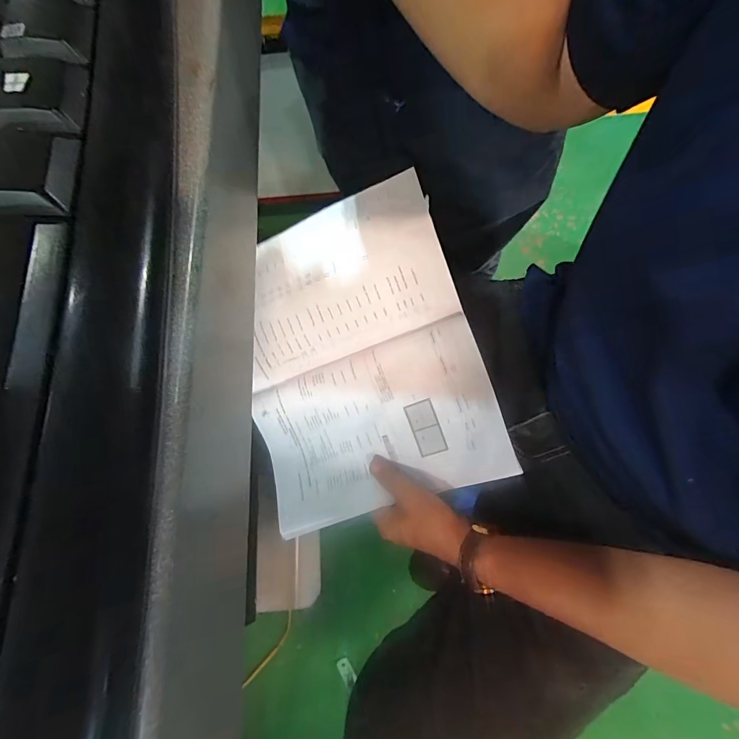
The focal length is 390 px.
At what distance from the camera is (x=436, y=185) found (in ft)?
1.77

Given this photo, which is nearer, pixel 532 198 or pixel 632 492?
pixel 632 492

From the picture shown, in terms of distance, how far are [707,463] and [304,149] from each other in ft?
3.91

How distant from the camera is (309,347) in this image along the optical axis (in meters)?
0.49

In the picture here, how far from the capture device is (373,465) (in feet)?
1.57

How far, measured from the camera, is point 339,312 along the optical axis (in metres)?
0.47

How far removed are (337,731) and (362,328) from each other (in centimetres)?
99.0

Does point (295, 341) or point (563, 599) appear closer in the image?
point (563, 599)

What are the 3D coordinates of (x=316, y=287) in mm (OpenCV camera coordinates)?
(-65, -99, 472)

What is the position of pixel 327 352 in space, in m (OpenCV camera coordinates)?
(-0.053, -0.022, 0.491)

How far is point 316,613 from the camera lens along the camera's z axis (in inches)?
40.53

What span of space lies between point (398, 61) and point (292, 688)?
4.179 ft

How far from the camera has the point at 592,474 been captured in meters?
0.37

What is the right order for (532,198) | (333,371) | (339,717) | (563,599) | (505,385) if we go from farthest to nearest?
(339,717) → (532,198) → (333,371) → (505,385) → (563,599)

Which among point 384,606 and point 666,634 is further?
point 384,606

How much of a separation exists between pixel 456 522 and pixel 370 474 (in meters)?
0.12

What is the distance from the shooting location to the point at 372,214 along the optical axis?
0.45 metres

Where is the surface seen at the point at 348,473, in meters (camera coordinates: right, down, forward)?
(-0.027, 0.131, 0.491)

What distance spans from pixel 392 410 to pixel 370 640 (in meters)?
0.82

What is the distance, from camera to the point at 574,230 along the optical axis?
137.7 cm

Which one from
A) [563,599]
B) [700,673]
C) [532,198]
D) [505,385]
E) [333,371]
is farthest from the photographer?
[532,198]

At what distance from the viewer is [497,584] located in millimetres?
381

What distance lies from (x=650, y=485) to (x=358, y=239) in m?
0.37
